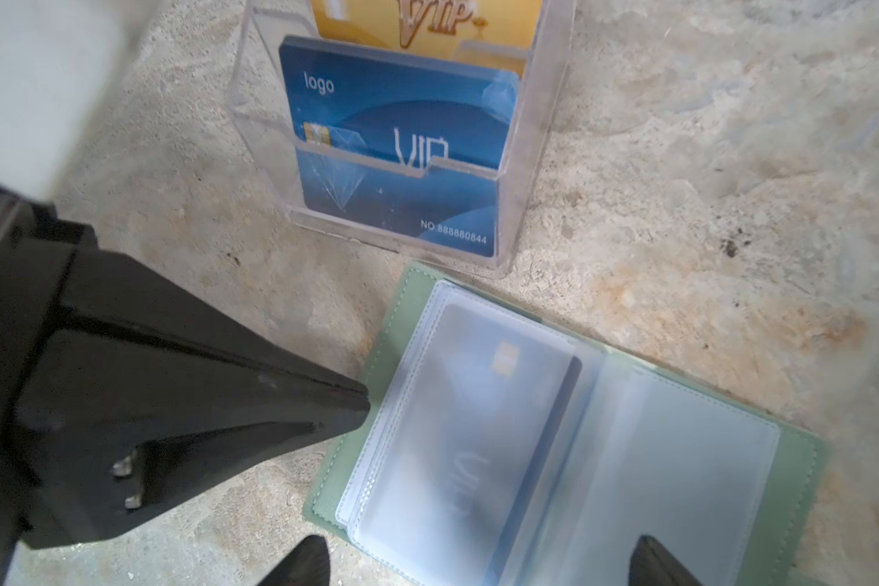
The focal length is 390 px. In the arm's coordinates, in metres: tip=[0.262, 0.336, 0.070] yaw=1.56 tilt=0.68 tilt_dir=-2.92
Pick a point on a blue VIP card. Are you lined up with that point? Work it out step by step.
Blue VIP card: pixel (396, 108)
Going straight down, the gripper lands at: (489, 517)
Error right in the picture ~ -0.025 m
Error up in the picture ~ 0.126 m
Picture right, in the arm's axes = (cos(yaw), sin(yaw)) = (cos(1.56), sin(1.56)) = (0.011, 1.000)
Picture up, in the arm's axes = (-sin(yaw), cos(yaw)) = (-1.000, 0.011)
Move = error right * picture right + error up * picture up = -0.025 * (0.011, 1.000) + 0.126 * (-1.000, 0.011) = (-0.126, -0.024) m
Target = tip + move = (0.262, 0.336) + (-0.126, -0.024) = (0.136, 0.312) m
Length of the move = sqrt((-0.126)**2 + (-0.024)**2) = 0.128 m
Lined up (within 0.02 m)? 0.128 >= 0.02, so no
